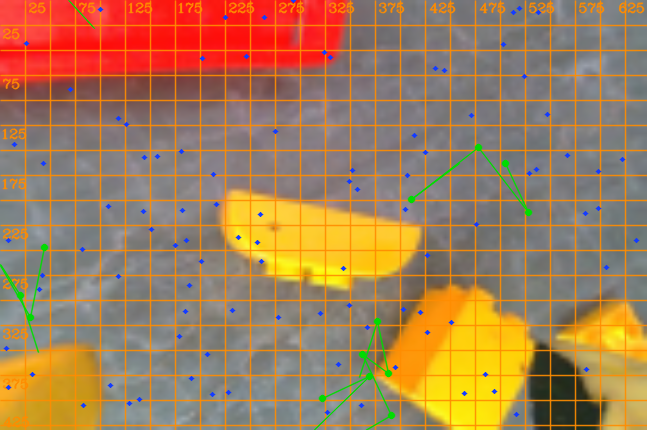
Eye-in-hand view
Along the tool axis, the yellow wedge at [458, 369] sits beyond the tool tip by 2.3 in.
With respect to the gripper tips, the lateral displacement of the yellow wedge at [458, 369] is 1.9 in right.
